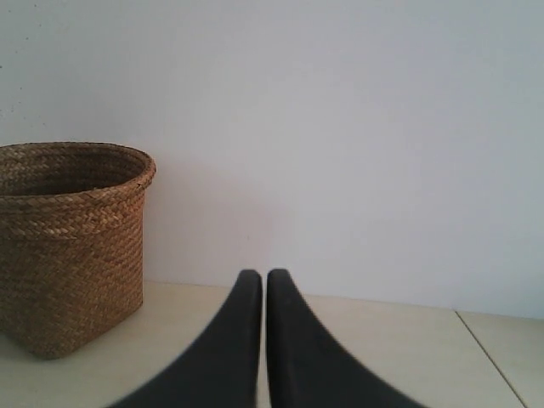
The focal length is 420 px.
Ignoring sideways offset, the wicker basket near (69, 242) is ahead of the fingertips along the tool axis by 33.8 centimetres.
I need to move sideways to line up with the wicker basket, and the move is 23.0 centimetres left.
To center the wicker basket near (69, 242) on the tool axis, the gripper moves 23.0 centimetres left and 16.2 centimetres down.
